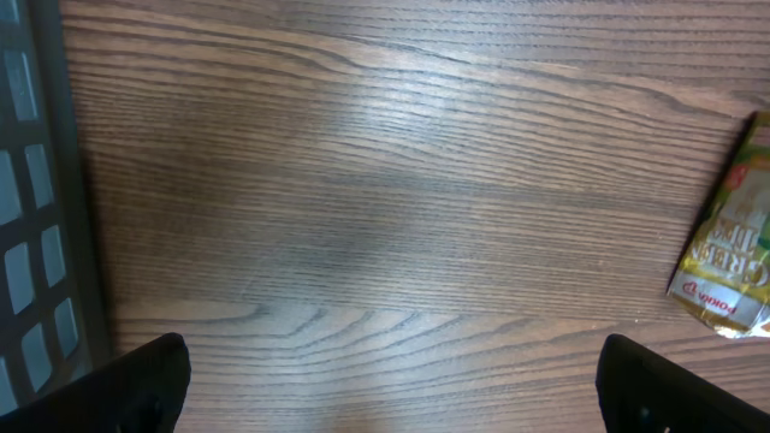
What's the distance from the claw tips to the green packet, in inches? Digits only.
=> 10.5
